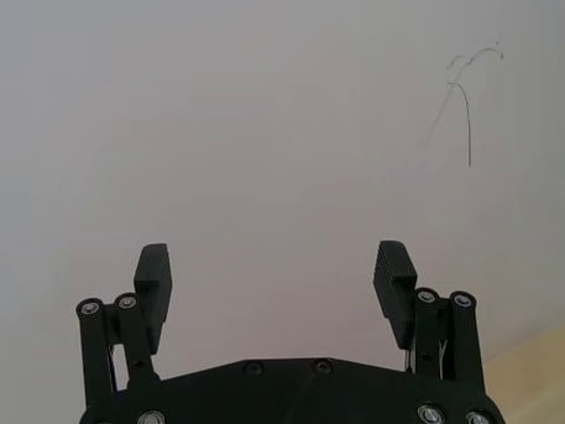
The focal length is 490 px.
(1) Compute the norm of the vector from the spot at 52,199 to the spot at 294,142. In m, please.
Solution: 0.239 metres
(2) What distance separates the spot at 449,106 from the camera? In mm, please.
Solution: 611 millimetres
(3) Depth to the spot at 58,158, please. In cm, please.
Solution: 40.0 centimetres
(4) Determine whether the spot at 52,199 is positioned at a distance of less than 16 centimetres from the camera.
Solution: No
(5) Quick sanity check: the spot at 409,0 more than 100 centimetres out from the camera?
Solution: No
